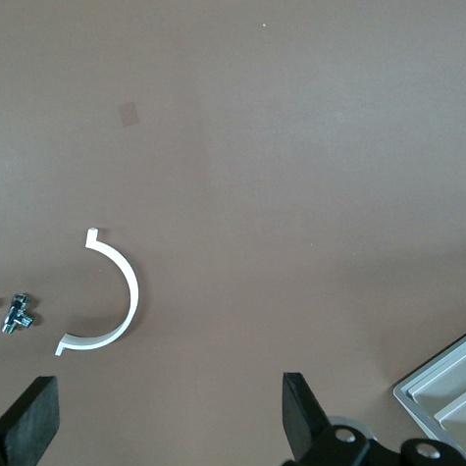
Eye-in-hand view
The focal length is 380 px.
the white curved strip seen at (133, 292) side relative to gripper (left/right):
left
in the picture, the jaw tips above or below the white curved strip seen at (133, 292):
below
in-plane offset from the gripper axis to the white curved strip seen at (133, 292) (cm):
8.0 to the left / 4.7 down
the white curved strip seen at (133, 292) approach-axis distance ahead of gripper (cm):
37.9
